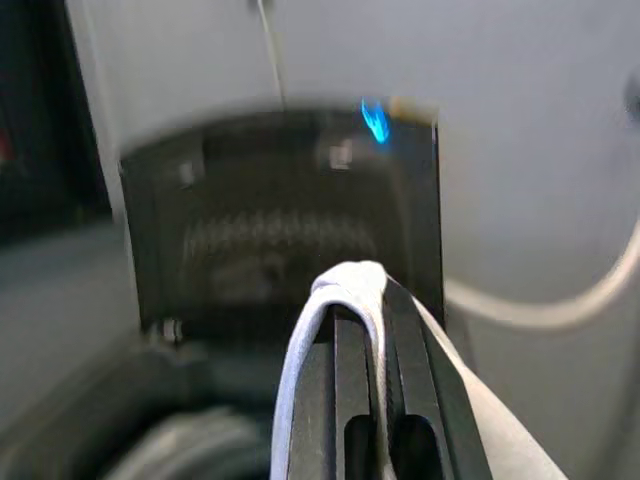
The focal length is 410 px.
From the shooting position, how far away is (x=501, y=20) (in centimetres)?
54.3

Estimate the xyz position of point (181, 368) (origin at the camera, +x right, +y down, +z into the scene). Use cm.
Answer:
(-19.0, 18.5, 55.7)

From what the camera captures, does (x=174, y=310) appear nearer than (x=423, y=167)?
No

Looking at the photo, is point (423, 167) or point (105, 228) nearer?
point (423, 167)

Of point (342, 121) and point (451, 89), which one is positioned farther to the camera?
point (451, 89)

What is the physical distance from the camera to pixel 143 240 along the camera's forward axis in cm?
57.4

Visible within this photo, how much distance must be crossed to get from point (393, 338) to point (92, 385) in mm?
541

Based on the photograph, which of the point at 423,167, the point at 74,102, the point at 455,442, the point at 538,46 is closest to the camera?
the point at 455,442

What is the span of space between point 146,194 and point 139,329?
0.202 metres

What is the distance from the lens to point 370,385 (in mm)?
73

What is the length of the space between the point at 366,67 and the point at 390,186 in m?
0.231

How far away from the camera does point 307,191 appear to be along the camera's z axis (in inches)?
19.59

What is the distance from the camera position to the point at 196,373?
0.556 meters

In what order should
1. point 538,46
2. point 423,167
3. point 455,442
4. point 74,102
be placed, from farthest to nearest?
point 74,102 → point 538,46 → point 423,167 → point 455,442

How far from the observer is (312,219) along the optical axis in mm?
504

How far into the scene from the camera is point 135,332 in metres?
0.592

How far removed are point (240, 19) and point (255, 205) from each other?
0.323 metres

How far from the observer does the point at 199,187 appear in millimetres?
533

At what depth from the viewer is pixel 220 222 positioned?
1.762 feet

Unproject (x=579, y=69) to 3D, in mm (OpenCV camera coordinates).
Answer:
(342, -216, 528)

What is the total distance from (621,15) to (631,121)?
0.431 ft

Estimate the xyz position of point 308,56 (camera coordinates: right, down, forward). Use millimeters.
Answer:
(-16, -270, 614)
